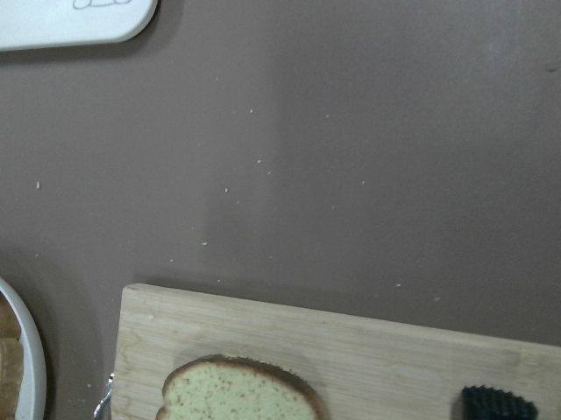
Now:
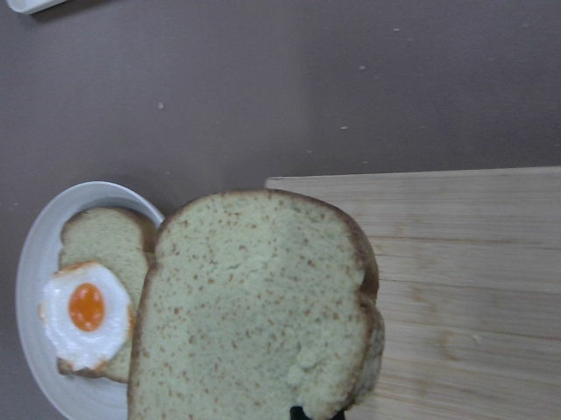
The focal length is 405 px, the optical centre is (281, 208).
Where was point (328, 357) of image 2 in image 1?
out of view
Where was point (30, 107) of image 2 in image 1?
out of view
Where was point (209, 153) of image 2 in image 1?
[40, 228]
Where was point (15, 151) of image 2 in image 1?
out of view
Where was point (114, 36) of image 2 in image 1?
out of view
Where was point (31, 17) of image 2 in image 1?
out of view
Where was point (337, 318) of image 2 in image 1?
out of view
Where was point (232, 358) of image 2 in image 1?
out of view
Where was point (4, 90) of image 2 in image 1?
out of view
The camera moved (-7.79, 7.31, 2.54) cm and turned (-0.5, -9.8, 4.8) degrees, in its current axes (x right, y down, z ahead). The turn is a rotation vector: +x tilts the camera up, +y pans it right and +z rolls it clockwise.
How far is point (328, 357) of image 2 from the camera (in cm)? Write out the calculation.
In image 1: out of view, so can't triangulate
Depth by eye ~ 12.5 cm
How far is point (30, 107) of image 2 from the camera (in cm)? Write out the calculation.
In image 1: out of view, so can't triangulate
Depth by eye ~ 45.9 cm
